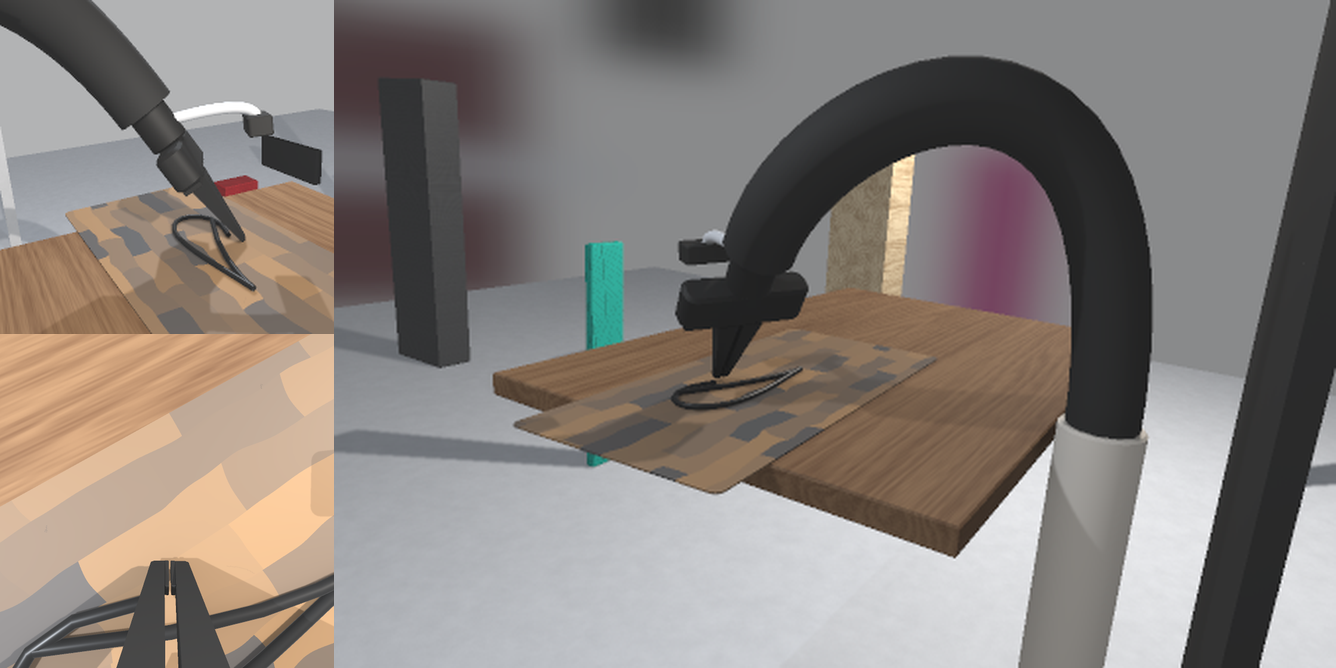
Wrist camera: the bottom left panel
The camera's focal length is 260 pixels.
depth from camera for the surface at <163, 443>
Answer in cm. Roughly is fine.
14 cm
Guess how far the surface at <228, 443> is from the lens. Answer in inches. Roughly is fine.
6 in
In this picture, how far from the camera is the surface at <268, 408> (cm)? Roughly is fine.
15 cm
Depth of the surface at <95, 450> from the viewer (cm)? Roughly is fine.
14 cm
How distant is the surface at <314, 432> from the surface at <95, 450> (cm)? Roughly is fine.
13 cm
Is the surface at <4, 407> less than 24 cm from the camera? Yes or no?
Yes
